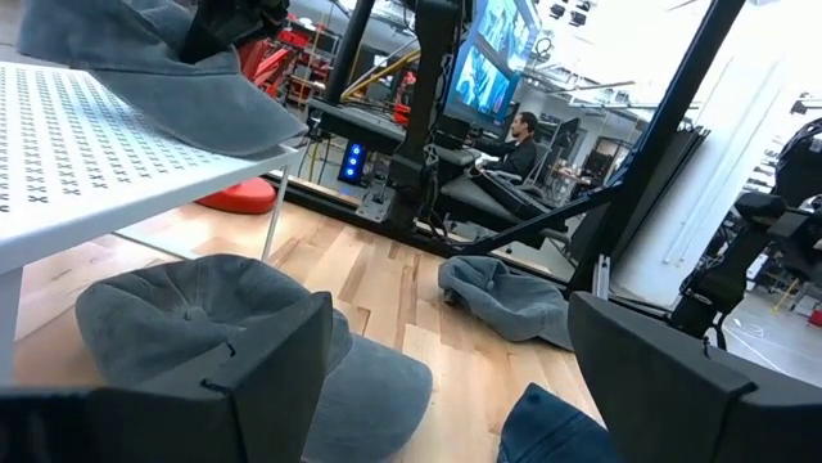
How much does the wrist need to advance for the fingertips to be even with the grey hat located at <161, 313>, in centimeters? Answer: 16.9 cm forward.
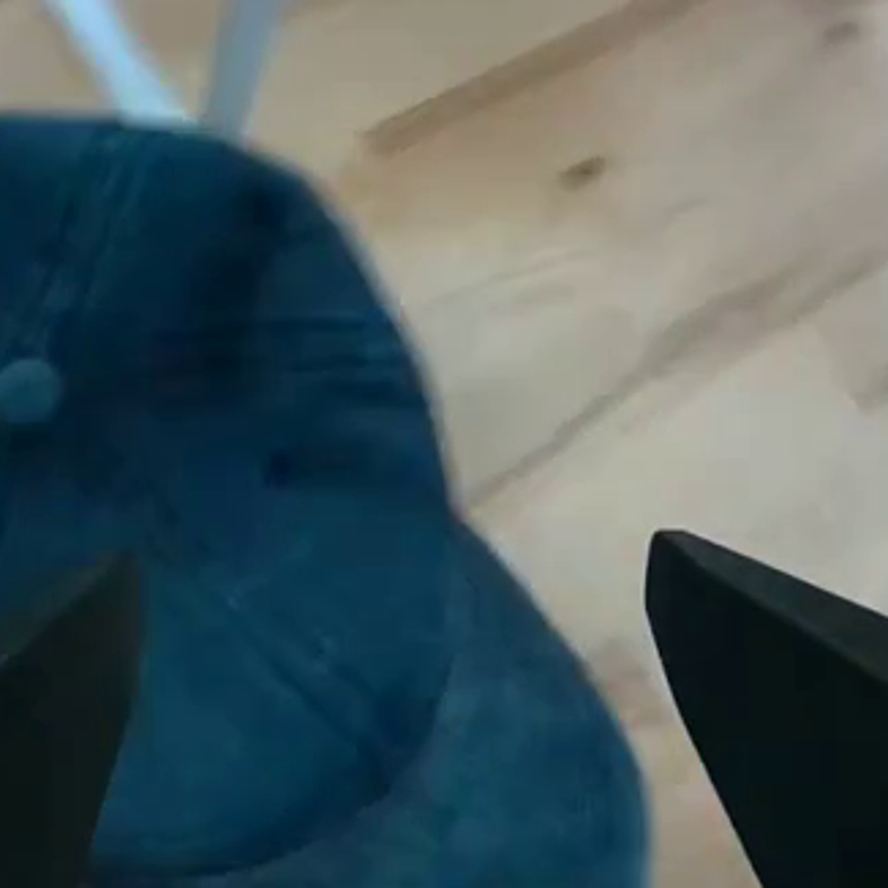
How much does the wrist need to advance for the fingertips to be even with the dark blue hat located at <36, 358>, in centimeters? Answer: 11.0 cm forward.
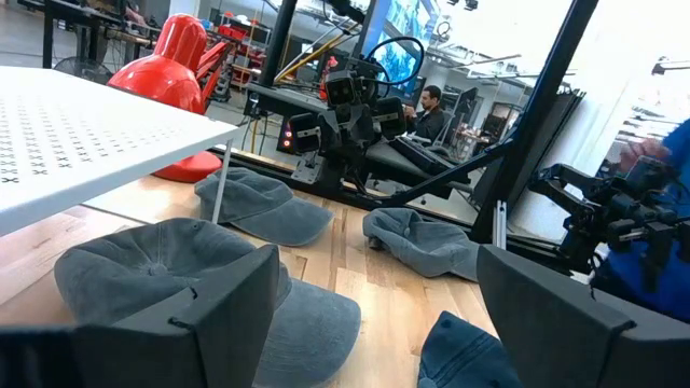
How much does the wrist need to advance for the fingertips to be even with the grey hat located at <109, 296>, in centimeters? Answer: 13.3 cm forward.
